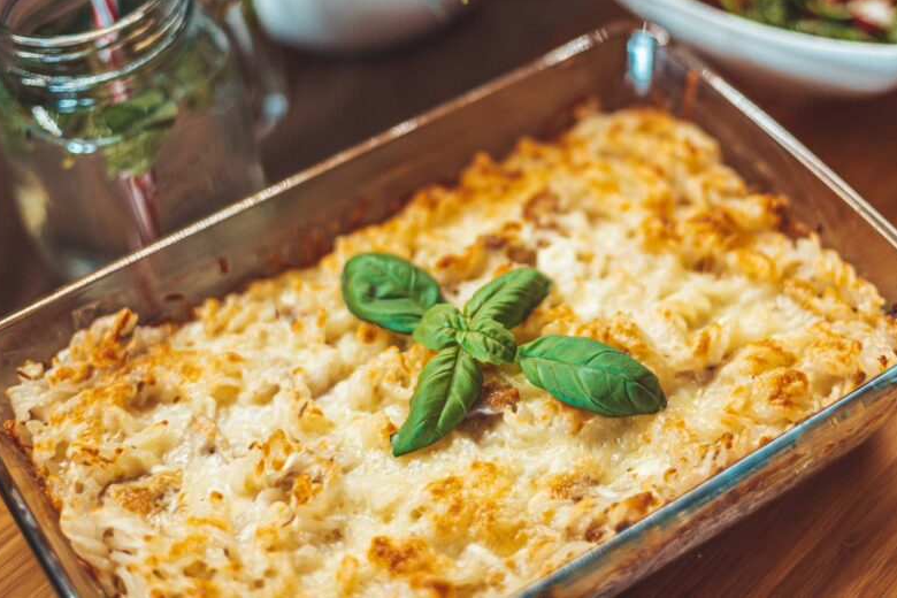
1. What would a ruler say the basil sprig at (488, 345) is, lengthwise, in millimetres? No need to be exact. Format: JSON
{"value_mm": 100}
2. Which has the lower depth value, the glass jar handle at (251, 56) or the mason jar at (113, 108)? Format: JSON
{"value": "mason jar"}
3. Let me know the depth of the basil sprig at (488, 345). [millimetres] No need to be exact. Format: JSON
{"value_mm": 525}
